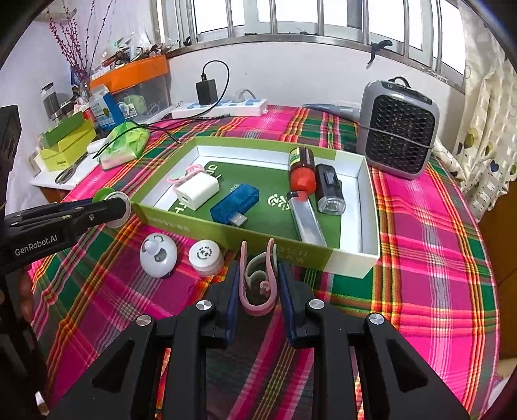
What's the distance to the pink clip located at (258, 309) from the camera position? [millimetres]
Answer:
97 millimetres
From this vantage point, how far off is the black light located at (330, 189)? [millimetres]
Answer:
191 millimetres
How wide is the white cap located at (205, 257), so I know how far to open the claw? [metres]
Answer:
0.027 metres
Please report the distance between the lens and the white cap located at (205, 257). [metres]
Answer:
0.151 metres
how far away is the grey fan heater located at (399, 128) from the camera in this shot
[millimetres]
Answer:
189 millimetres
